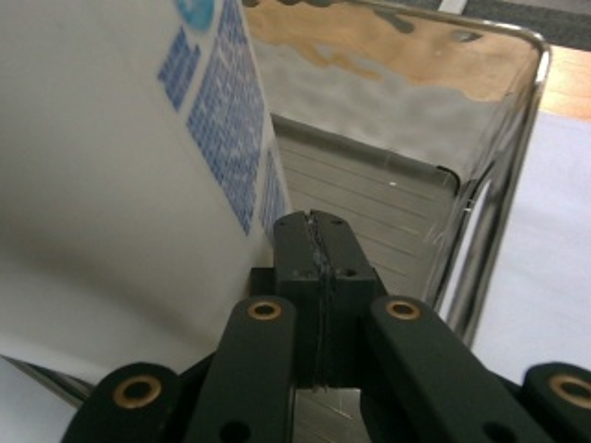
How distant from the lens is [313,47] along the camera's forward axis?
17.2 centimetres

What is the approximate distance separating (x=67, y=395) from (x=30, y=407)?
1.6 centimetres

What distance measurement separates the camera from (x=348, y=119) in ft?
0.652

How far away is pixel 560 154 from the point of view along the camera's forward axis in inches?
7.81

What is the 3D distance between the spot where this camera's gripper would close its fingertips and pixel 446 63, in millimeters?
95

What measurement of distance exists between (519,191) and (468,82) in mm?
64

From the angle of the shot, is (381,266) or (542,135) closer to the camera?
(381,266)

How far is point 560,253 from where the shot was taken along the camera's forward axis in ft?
0.573

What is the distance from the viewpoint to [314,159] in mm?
203

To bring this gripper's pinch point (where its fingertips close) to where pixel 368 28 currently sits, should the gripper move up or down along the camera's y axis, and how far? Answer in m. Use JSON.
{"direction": "up", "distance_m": 0.081}

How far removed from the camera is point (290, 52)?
7.07 inches

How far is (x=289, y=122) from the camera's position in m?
0.215

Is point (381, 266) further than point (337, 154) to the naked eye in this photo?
No

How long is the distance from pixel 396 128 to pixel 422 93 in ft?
0.077

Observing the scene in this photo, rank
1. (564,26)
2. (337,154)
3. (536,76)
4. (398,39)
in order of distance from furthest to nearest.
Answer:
(564,26)
(337,154)
(398,39)
(536,76)

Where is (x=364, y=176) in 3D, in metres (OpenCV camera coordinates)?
(0.033, -0.022, 0.197)

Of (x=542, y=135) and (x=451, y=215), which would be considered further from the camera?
(x=542, y=135)

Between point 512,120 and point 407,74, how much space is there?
5.2 cm

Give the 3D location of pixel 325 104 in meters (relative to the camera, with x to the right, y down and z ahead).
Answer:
(0.015, -0.057, 0.197)

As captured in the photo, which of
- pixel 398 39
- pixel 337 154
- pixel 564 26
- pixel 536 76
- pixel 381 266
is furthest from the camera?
pixel 564 26

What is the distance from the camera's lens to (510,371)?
0.502 ft

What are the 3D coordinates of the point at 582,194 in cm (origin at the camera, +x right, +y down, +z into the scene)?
(12.9, -1.2, 18.8)

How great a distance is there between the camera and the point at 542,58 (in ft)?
0.417

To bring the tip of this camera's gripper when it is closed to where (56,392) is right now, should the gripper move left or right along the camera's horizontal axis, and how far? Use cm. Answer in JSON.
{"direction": "left", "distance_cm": 9.8}

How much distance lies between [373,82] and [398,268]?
80mm

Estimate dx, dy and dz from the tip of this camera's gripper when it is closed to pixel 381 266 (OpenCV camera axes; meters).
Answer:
(0.034, 0.013, 0.062)

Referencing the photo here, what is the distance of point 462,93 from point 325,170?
69 mm
